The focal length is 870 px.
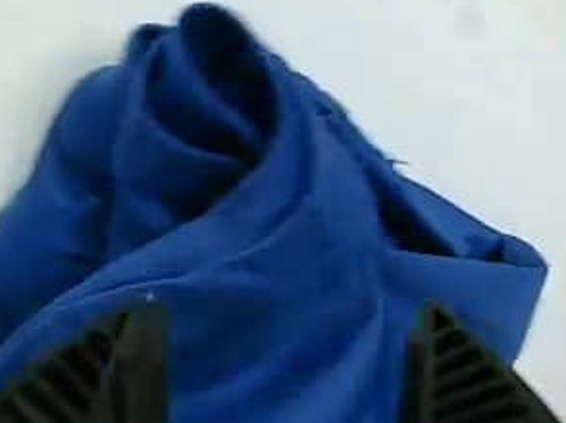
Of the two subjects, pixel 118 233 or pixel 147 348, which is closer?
pixel 147 348

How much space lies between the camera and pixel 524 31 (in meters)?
0.198

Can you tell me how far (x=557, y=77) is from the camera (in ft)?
0.657

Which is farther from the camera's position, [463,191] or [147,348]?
[463,191]

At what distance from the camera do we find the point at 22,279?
19.8cm

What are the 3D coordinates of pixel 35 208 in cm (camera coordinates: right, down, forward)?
(-5.7, -0.1, 19.5)

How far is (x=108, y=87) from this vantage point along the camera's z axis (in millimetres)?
187

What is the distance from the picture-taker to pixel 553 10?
7.74 inches

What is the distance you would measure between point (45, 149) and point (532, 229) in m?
0.115

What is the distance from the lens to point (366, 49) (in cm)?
19.8

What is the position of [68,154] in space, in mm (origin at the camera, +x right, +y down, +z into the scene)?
(-49, -13, 194)

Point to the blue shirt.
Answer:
(228,185)

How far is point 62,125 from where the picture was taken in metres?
0.195

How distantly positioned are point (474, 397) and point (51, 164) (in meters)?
0.122

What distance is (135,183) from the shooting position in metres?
0.182

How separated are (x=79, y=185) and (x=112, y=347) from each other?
8.5cm
